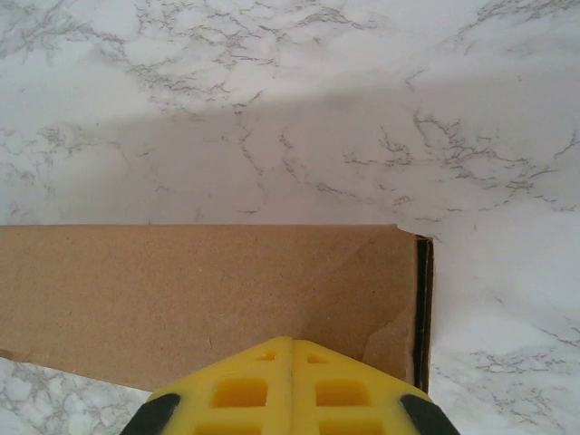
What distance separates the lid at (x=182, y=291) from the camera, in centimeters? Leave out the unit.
11.1
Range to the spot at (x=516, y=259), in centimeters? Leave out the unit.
21.7
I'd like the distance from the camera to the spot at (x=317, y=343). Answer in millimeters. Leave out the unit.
92
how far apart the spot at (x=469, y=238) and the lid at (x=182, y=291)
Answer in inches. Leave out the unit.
7.4
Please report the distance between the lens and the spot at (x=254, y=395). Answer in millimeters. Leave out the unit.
72
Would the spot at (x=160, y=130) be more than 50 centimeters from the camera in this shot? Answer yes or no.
no
